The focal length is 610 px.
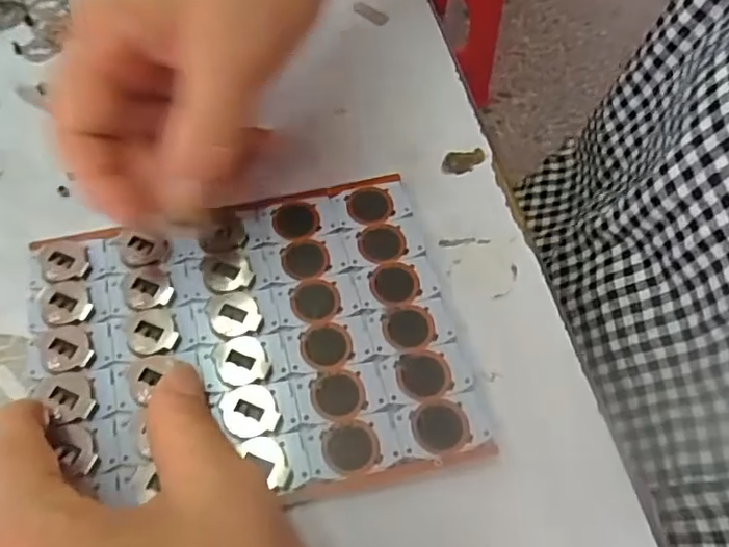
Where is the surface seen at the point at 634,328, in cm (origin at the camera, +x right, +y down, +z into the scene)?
(10.3, 2.1, 24.1)

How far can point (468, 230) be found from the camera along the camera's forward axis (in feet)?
0.80

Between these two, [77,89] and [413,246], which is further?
[413,246]

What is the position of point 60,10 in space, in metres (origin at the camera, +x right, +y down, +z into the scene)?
(-0.151, -0.131, 0.291)

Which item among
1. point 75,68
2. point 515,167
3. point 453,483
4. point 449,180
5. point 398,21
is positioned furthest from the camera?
point 515,167

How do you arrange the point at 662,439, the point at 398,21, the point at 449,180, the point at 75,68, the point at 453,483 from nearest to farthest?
the point at 75,68, the point at 453,483, the point at 662,439, the point at 449,180, the point at 398,21

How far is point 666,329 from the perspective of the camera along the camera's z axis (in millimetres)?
231

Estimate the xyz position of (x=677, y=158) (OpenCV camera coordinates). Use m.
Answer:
(0.106, -0.039, 0.215)

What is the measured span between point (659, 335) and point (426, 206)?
0.10 meters

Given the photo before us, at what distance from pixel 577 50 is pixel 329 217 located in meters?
1.33

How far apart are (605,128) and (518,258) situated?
98mm

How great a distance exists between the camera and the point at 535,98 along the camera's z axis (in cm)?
130.6

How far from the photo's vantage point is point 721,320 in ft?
0.68

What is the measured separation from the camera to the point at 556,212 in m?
0.33

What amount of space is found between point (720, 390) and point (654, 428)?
0.03 m

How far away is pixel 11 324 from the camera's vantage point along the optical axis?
0.699 ft

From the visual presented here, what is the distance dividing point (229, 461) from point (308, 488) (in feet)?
0.13

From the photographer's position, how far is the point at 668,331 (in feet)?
0.75

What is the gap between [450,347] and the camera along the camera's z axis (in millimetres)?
216

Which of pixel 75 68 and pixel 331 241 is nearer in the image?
pixel 75 68

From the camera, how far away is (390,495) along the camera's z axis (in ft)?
0.64

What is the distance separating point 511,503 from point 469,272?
0.275 feet

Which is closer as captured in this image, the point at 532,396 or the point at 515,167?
the point at 532,396
